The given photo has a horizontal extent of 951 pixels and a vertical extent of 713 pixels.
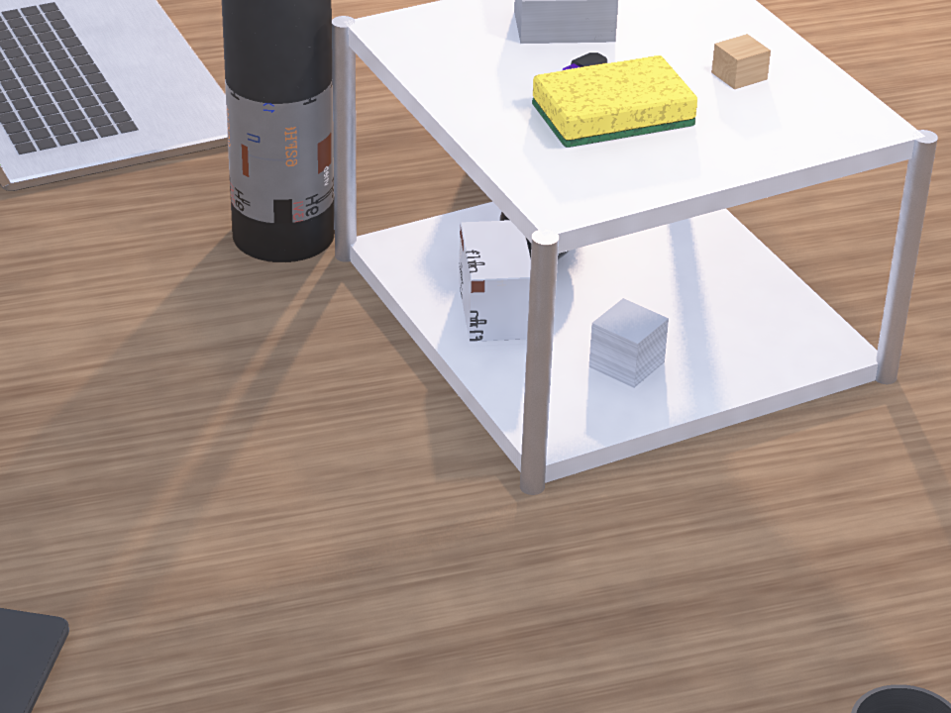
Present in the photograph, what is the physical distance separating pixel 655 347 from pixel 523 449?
0.165m

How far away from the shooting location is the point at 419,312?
1851 mm

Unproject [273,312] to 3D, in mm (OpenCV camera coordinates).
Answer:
(-165, -36, 1874)

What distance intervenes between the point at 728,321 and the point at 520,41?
28.4 centimetres

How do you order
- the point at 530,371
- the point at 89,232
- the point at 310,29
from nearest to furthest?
the point at 530,371
the point at 310,29
the point at 89,232

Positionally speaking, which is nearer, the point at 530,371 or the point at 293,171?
the point at 530,371

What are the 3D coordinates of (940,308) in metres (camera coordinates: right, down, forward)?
(0.387, -0.040, 1.903)

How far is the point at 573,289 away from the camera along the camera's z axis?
188.2cm

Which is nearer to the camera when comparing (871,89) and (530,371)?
(530,371)

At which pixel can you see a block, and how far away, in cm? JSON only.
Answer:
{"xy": [741, 61], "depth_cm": 172.6}

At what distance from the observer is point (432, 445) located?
174.1 cm

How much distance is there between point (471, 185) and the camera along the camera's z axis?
203.7 cm

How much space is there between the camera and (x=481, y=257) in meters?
1.809

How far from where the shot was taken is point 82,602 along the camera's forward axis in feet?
5.222

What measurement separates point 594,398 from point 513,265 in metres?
0.126

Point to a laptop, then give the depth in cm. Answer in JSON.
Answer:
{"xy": [98, 90], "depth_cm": 212.8}

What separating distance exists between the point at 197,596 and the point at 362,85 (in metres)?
0.720

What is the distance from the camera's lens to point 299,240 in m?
1.922

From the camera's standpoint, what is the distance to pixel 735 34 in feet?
5.934
